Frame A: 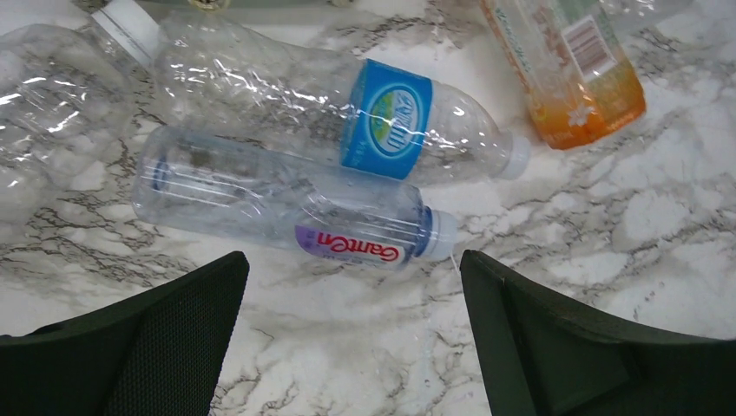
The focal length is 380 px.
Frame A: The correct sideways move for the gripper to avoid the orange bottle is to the left.
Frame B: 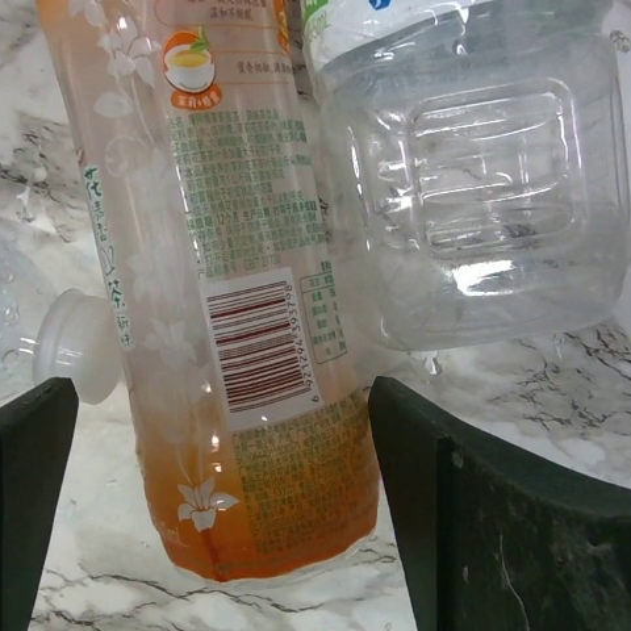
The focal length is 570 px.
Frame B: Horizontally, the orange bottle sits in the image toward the left.
